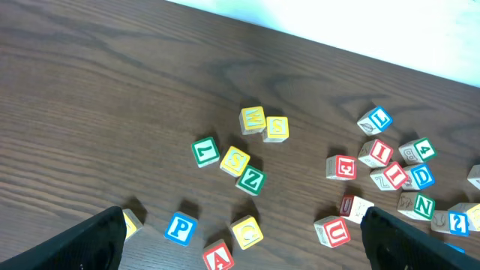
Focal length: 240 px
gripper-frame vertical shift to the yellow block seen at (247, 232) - Down 166 mm.
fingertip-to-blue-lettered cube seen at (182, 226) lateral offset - Left 70 mm.
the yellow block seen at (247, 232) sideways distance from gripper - Right 8 mm.
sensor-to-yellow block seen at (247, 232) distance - 297 mm.
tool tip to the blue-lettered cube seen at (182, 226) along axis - 141 mm.
